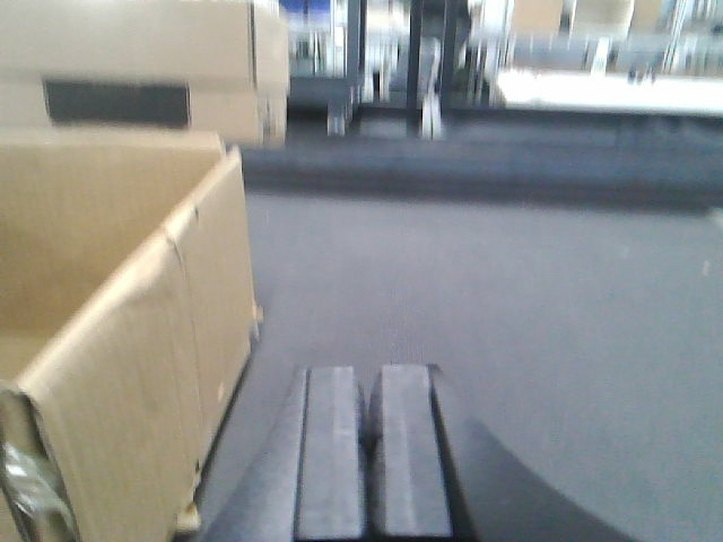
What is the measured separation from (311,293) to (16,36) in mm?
717

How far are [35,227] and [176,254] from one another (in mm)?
275

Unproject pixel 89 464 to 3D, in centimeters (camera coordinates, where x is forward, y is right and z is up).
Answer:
(24.2, -11.7, -9.1)

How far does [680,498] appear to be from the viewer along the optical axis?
39.8 centimetres

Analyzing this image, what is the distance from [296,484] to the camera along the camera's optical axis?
7.5 centimetres

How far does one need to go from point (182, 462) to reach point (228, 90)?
2.317ft

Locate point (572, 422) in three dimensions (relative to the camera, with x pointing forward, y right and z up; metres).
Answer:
(0.464, 0.174, -0.141)

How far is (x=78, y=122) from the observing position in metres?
0.99

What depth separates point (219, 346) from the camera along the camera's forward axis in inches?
16.37

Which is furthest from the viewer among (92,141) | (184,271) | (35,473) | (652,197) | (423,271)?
(652,197)

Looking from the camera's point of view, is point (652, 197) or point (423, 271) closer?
point (423, 271)

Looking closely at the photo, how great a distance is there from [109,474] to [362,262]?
0.48m

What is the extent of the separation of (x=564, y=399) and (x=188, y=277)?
1.111ft

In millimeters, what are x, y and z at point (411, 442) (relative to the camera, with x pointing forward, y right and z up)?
(85, 8, -29)

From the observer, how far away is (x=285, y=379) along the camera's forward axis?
19.86 inches

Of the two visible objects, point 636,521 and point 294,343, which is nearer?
point 636,521

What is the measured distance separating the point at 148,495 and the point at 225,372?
14.5 centimetres

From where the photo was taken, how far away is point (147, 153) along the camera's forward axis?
1.533ft

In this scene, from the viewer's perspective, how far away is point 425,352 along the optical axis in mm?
545

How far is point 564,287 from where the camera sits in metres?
0.67

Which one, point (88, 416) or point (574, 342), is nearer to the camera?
point (88, 416)

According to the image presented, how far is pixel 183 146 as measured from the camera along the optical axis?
1.514 feet

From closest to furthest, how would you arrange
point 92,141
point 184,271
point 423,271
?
point 184,271 → point 92,141 → point 423,271
